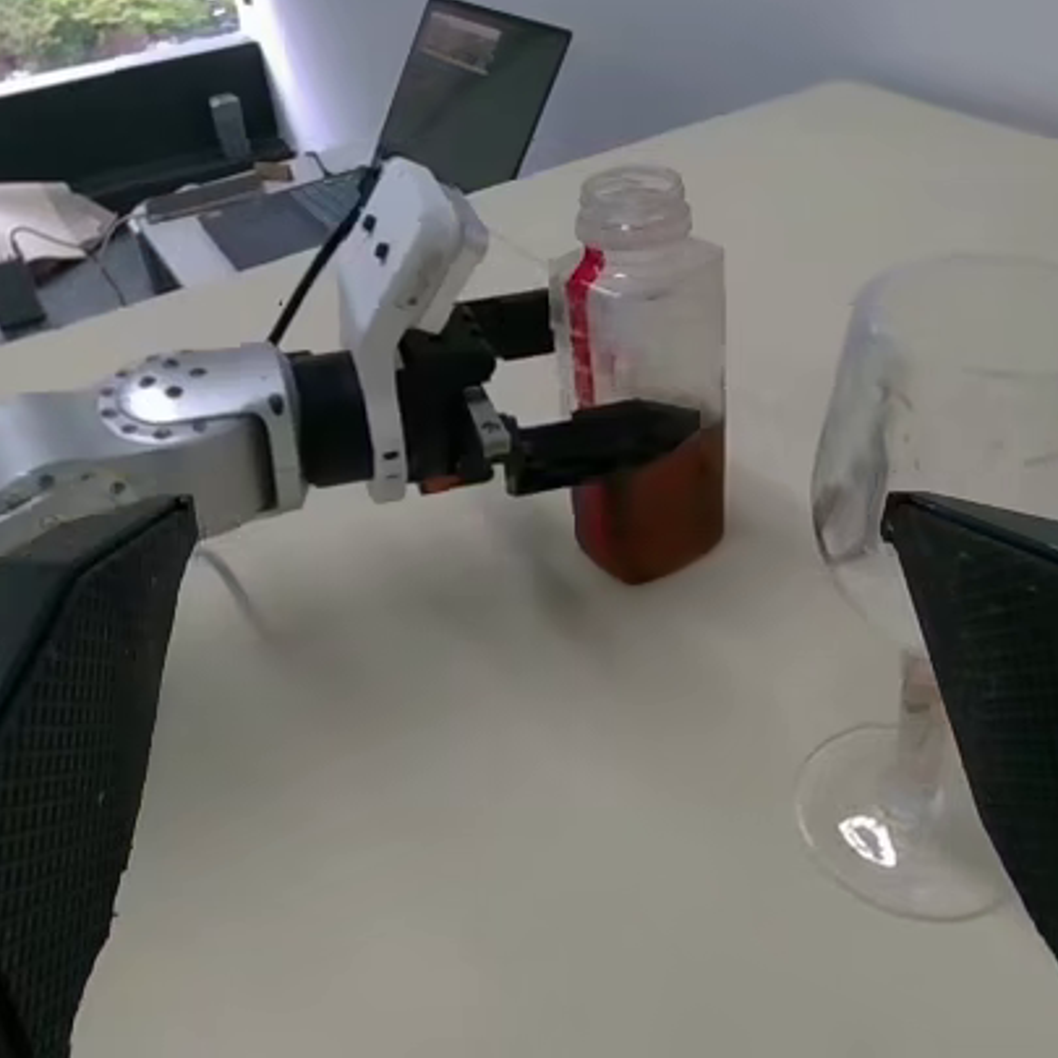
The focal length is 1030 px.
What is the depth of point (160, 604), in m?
0.09
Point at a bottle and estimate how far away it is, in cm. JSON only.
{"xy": [638, 301], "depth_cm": 35.3}
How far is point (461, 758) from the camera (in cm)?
34.9
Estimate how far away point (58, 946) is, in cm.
6.7
